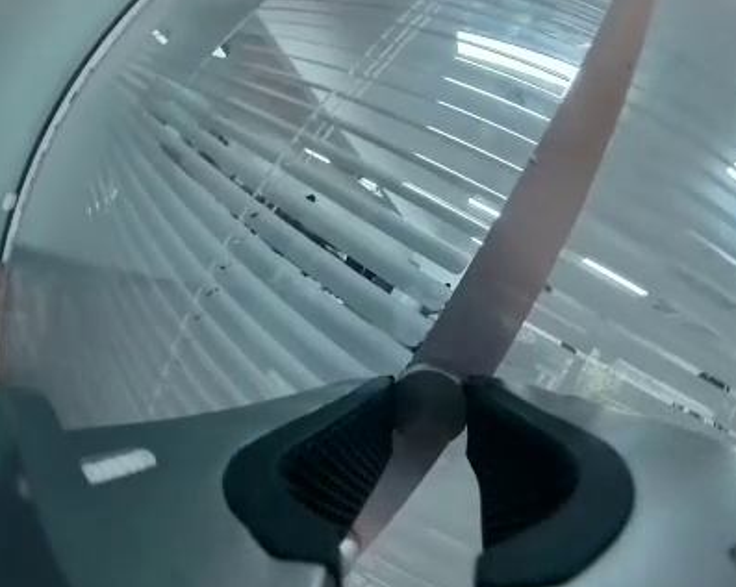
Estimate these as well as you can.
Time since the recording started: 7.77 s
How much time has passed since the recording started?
7.77 seconds have passed since the recording started.
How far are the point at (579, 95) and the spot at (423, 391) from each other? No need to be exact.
16 cm
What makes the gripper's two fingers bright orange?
They aren't orange; they're black.
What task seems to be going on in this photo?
The gripper seems to be handling a long, flat strip in front of some window blinds.
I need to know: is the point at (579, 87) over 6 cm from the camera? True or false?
true
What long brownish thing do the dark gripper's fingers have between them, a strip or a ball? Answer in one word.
Strip
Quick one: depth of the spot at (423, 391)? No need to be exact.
11 cm
